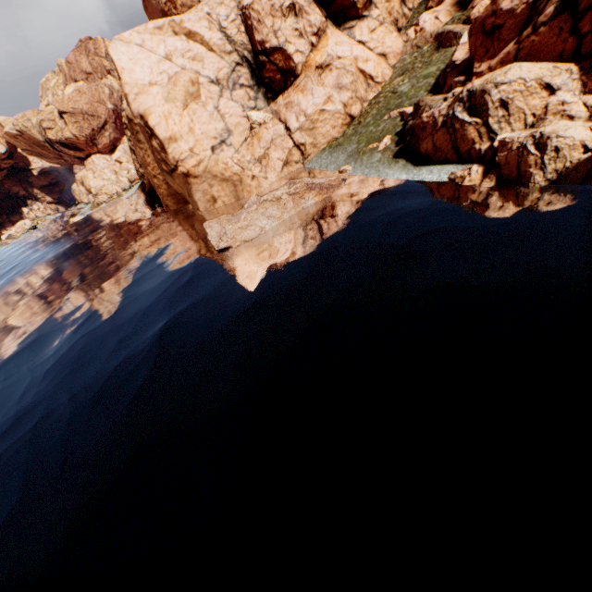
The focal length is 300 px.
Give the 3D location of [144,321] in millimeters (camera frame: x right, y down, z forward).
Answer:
(-10107, 1700, 19781)

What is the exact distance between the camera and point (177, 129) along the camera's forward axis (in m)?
35.5

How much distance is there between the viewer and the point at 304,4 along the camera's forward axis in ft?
121

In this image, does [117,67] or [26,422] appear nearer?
[26,422]

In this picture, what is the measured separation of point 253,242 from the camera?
2331 cm

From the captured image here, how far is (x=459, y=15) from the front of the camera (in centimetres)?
3562

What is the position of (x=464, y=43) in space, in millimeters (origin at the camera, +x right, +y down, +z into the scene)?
(14320, -21382, 25109)

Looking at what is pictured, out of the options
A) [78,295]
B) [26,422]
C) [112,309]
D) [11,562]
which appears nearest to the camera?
[11,562]

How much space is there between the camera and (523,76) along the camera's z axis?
16.8 metres

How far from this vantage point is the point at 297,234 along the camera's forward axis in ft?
71.0

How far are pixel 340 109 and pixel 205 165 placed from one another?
658 inches

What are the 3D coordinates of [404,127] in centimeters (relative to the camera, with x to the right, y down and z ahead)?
(948, -1473, 2583)

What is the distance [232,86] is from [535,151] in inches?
1537

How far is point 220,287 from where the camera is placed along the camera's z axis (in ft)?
64.4

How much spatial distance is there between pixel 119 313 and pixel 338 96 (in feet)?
106

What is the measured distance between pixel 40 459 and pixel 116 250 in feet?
96.9

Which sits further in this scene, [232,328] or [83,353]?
[83,353]

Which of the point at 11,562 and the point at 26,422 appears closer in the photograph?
the point at 11,562

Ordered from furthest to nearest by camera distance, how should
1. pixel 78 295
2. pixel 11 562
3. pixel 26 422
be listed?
pixel 78 295
pixel 26 422
pixel 11 562

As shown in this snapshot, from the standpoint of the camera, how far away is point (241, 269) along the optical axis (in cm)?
2045

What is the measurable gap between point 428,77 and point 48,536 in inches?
1665

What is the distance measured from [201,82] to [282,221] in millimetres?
28296

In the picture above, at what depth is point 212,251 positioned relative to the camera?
25094 millimetres
